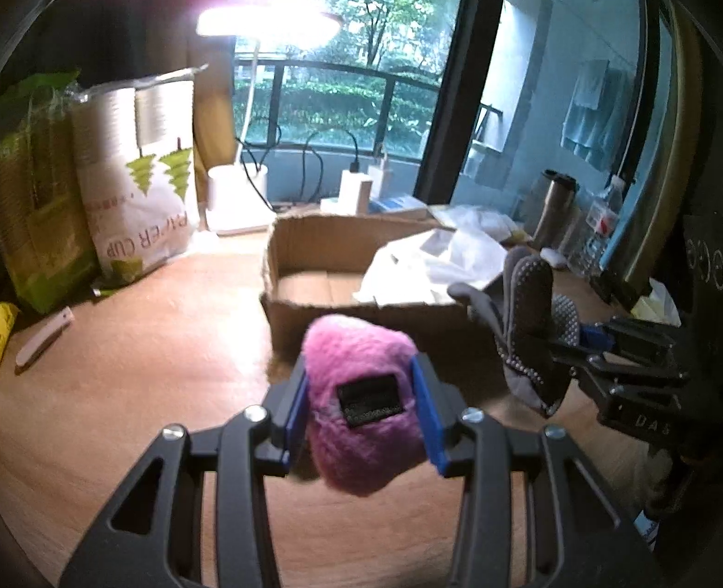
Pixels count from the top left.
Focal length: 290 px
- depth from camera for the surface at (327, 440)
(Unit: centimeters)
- 9.0cm
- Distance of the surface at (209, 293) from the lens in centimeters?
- 26.3cm
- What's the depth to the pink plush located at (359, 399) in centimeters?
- 9.4cm
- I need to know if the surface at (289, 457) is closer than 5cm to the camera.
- no
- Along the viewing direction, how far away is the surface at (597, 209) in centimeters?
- 39.0cm
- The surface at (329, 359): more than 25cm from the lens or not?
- no
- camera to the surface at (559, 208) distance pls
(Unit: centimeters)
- 44.9cm
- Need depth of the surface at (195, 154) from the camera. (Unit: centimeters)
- 35.1cm
